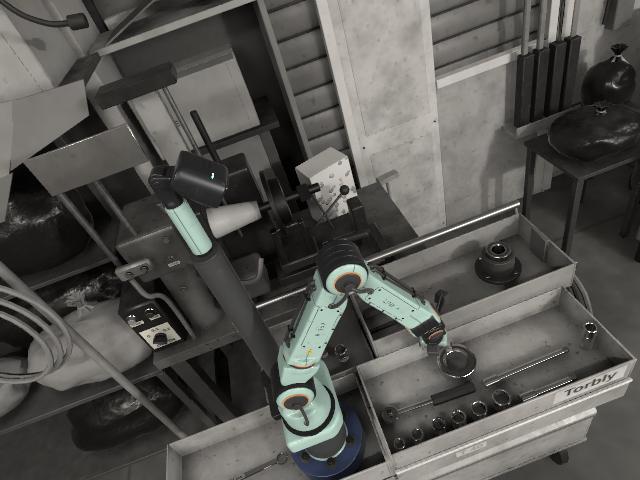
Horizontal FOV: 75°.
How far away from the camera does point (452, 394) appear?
93.7cm

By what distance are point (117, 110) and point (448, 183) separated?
61.74 inches

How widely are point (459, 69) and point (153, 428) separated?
195.0 centimetres

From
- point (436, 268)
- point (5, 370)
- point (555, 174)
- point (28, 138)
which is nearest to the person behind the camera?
point (28, 138)

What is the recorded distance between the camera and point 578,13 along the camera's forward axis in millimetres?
1696

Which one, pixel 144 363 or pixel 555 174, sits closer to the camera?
pixel 144 363

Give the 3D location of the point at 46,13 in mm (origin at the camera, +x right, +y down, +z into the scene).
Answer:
(-712, -589, 1082)

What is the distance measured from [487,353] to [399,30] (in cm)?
126.2

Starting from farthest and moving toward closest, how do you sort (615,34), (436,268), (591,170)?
(615,34)
(591,170)
(436,268)

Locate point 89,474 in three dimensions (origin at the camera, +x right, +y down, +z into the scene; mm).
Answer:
(-906, 921, 1634)

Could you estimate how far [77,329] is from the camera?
1268mm

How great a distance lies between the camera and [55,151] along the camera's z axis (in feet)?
2.727

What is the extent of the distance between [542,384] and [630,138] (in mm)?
1201

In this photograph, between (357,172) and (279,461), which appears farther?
(357,172)

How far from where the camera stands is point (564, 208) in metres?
2.226

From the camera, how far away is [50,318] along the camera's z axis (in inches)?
41.10

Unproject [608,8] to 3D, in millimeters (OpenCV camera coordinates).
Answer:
(1274, -1022, 1836)

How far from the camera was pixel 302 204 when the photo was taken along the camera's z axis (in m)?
1.972

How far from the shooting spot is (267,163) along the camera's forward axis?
1.547m

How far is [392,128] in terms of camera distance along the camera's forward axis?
74.35 inches

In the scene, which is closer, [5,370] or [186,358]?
[186,358]

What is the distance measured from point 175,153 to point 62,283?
78.3 centimetres

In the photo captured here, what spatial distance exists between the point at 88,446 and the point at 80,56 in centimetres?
138.0
